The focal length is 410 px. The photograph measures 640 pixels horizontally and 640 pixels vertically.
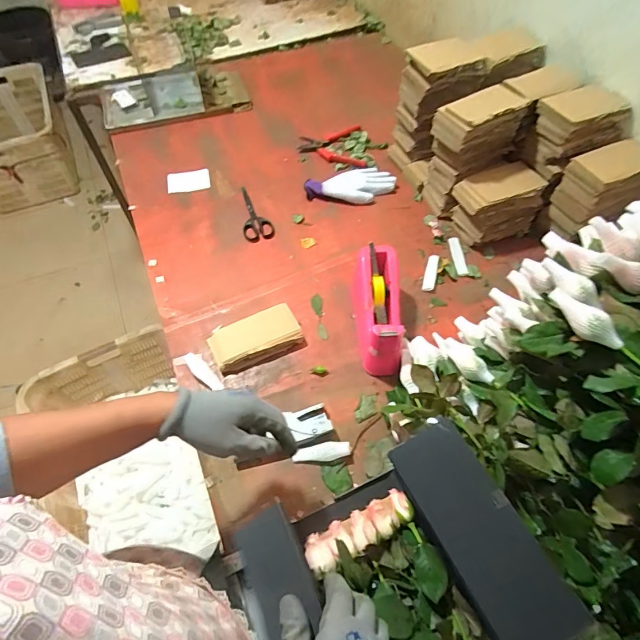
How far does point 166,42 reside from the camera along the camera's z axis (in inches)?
50.97

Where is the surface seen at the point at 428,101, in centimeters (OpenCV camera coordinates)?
(22.5, -45.3, 85.5)

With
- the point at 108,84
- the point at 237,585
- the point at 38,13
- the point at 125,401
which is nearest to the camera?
the point at 125,401

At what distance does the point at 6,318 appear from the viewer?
1699 mm

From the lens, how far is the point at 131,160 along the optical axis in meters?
1.036

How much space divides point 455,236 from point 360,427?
477 millimetres

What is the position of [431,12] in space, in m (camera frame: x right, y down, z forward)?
(0.323, -0.887, 1.190)

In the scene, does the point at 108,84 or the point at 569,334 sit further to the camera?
the point at 108,84

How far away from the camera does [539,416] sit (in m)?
0.542

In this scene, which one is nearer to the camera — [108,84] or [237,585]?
[237,585]

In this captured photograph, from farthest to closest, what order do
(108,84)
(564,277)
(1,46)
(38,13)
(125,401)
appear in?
(1,46) > (38,13) > (108,84) > (564,277) > (125,401)

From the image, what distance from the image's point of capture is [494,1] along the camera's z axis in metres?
1.016

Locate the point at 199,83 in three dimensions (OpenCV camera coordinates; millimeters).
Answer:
(-329, -647, 1128)

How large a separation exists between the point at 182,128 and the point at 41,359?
1.169m

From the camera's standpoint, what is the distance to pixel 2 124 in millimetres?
2127

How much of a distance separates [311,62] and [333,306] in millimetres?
918

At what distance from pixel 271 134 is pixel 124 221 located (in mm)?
1179

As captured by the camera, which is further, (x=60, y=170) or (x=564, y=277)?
(x=60, y=170)

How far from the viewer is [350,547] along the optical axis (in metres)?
0.513

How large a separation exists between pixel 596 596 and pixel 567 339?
0.865 feet

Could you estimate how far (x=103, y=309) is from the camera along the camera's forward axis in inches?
69.27

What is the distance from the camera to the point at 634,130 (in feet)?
2.549

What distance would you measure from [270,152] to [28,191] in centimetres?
152.2
